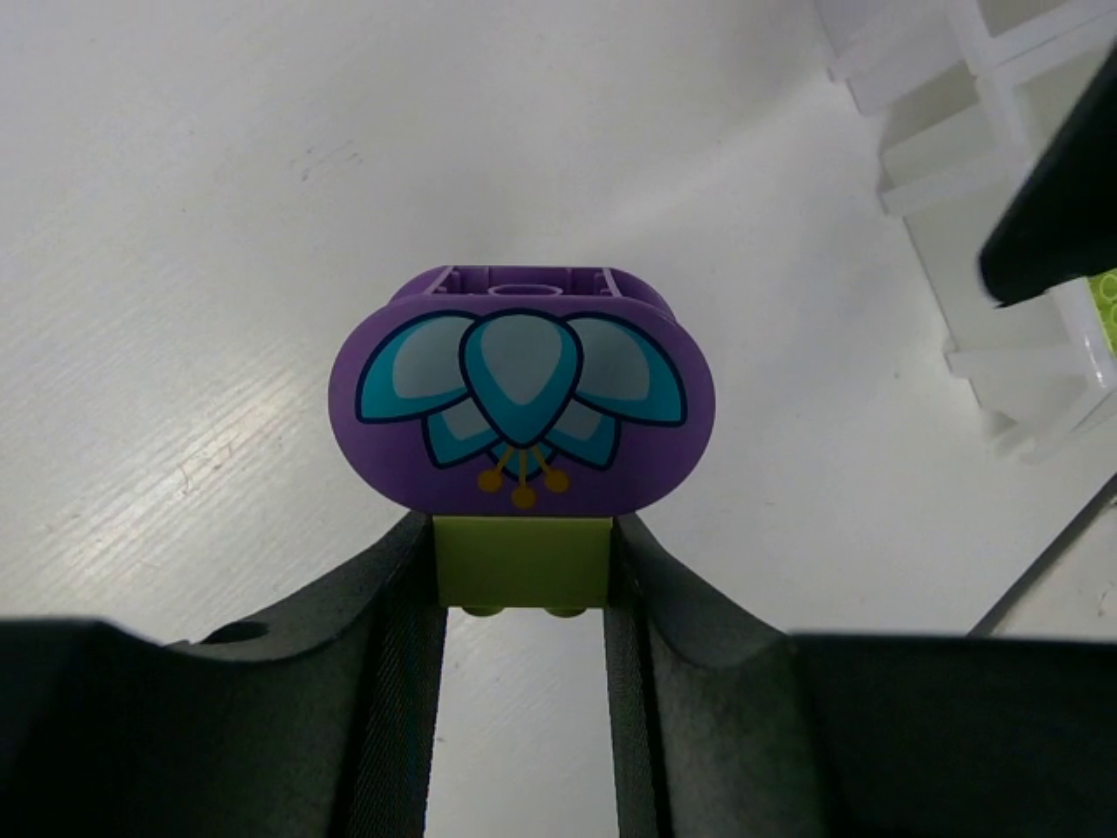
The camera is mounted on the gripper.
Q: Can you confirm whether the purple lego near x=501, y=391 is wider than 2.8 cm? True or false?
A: true
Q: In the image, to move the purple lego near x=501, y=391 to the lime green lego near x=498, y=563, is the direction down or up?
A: down
